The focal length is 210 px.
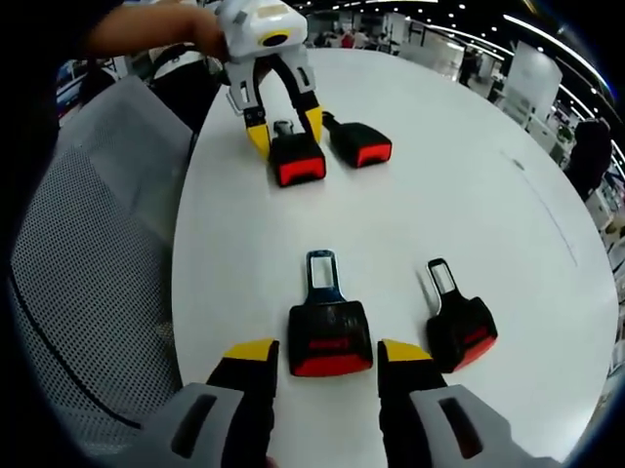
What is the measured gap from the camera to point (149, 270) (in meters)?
0.159

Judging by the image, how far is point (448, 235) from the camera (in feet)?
0.598

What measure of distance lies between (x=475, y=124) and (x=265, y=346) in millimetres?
612

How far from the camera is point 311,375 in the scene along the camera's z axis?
109mm

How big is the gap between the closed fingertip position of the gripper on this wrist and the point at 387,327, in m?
0.050

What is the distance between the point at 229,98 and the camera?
0.174 m

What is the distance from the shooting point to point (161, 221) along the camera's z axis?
205 mm

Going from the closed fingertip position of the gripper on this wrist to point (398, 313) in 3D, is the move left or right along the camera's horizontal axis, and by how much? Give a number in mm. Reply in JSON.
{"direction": "right", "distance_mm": 57}

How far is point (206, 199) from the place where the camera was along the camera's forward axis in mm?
208

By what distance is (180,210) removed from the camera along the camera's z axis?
202mm

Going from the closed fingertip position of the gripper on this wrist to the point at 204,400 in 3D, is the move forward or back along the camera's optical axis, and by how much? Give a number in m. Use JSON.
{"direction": "back", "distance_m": 0.078}

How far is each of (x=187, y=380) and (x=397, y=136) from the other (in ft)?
1.277

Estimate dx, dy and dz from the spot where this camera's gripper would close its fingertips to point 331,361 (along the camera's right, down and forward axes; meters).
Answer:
(0.003, 0.008, -0.017)

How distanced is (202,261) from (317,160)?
0.146 metres

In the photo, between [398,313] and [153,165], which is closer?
[398,313]

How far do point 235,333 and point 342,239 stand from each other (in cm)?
11.8

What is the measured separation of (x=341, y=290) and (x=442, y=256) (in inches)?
4.02

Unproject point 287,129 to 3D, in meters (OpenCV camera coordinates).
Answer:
(-0.047, -0.167, 0.271)

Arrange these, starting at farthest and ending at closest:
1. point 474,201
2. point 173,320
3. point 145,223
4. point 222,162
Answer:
1. point 222,162
2. point 474,201
3. point 145,223
4. point 173,320

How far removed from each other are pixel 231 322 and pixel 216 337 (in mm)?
19

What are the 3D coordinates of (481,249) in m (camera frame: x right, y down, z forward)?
(0.175, 0.007, 0.174)

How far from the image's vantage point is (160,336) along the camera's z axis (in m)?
0.131

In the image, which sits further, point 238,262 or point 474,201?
point 474,201

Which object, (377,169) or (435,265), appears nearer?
(435,265)

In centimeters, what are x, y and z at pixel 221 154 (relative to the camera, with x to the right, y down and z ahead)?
(-13.9, -12.5, 25.2)

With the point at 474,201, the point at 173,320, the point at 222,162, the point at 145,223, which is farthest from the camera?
the point at 222,162

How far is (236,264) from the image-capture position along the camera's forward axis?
0.551 feet
